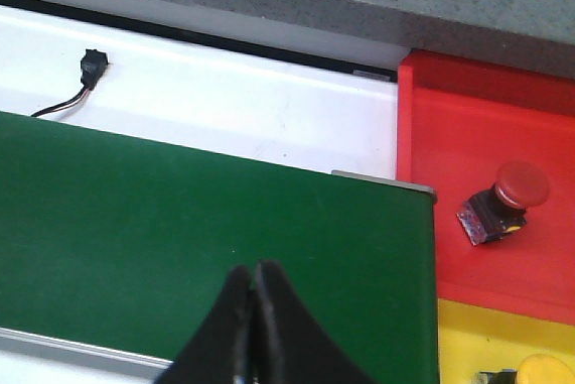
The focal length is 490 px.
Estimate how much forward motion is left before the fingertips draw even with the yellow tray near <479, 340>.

~21 centimetres

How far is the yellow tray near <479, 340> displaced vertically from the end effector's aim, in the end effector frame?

Down: 18 centimetres

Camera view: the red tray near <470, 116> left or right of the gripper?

Right

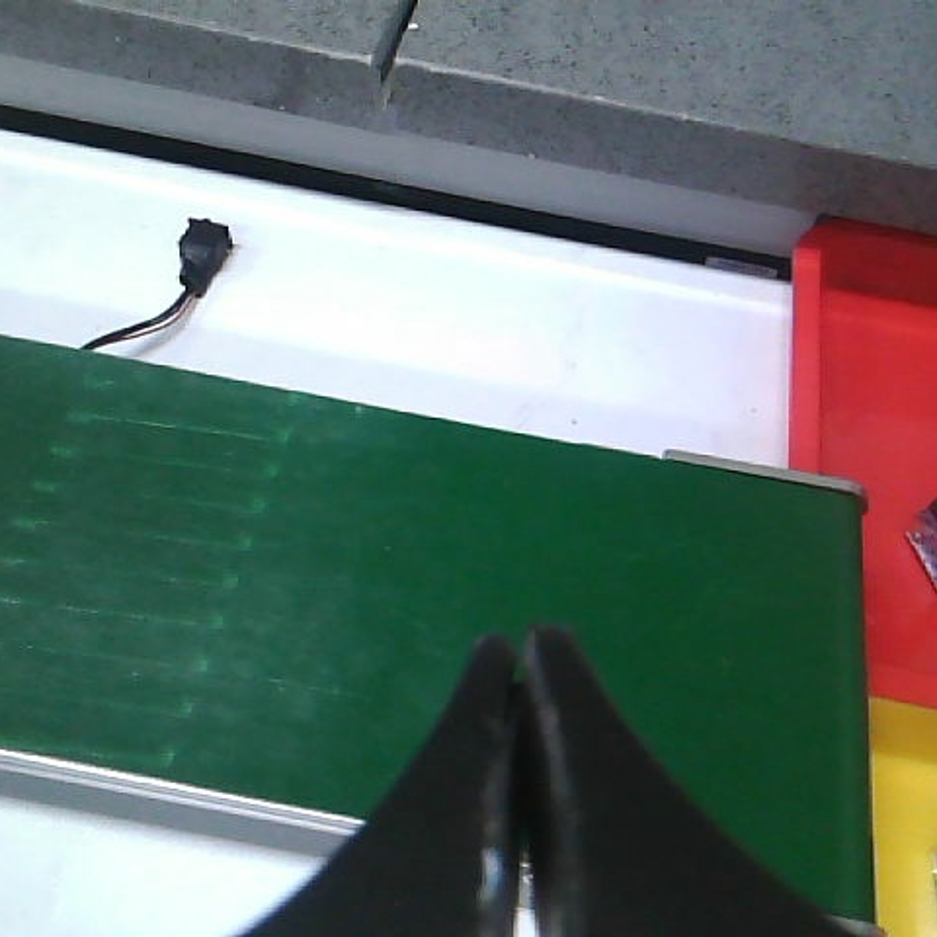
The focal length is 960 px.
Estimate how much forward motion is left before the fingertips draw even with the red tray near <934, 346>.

~39 centimetres

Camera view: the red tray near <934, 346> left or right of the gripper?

Right

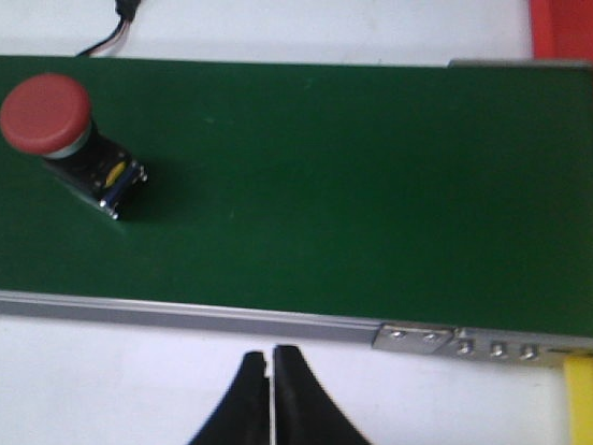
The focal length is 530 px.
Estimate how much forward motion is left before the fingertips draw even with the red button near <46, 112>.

~12 centimetres

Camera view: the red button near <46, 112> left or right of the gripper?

Left

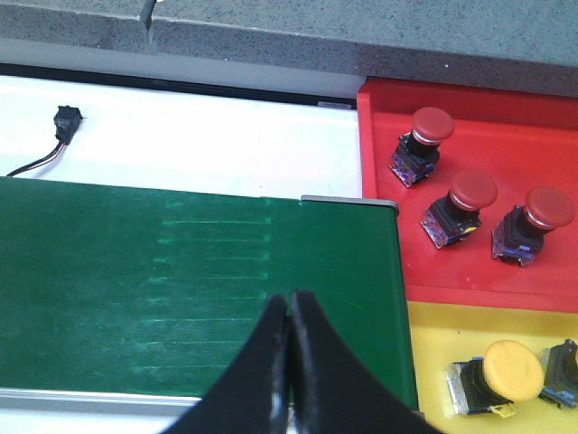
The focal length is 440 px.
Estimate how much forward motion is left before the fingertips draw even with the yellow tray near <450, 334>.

~21 centimetres

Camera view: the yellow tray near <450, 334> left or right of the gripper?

Right

